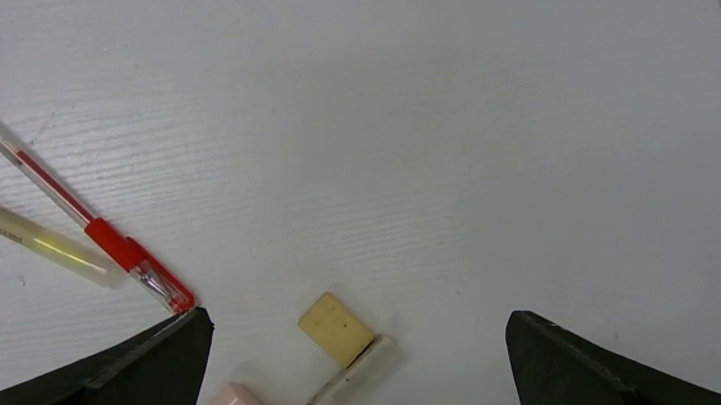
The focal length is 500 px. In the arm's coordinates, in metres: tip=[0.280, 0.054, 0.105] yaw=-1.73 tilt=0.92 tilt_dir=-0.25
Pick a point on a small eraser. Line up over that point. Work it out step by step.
Small eraser: pixel (329, 323)
Spot straight below the gripper: (336, 306)
Error right in the picture ~ -0.003 m
Error up in the picture ~ -0.008 m
Picture right, in the arm's axes = (cos(yaw), sin(yaw)) = (cos(-1.73), sin(-1.73)) = (-0.159, -0.987)
Picture up, in the arm's axes = (-sin(yaw), cos(yaw)) = (0.987, -0.159)
Move = error right * picture right + error up * picture up = -0.003 * (-0.159, -0.987) + (-0.008) * (0.987, -0.159) = (-0.007, 0.004) m
Target = tip + move = (0.280, 0.054) + (-0.007, 0.004) = (0.273, 0.058) m
Length of the move = sqrt((-0.007)**2 + 0.004**2) = 0.008 m
Lined up before the move (within 0.02 m)? 0.008 < 0.02, so yes
